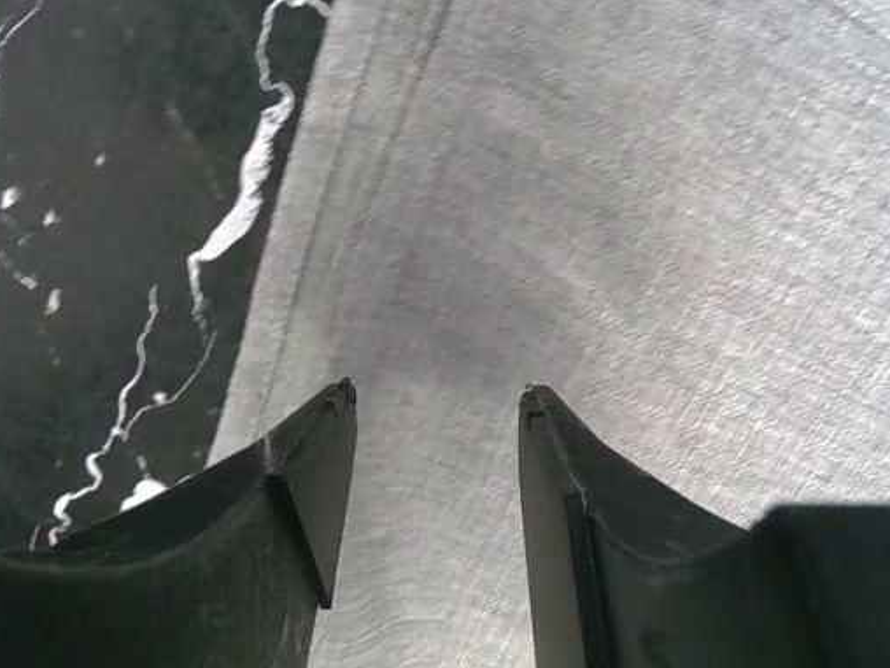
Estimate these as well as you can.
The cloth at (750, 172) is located 7.7cm from the end effector's fingertips.
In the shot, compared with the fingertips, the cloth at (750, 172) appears higher.
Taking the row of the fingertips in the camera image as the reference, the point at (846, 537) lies below it.
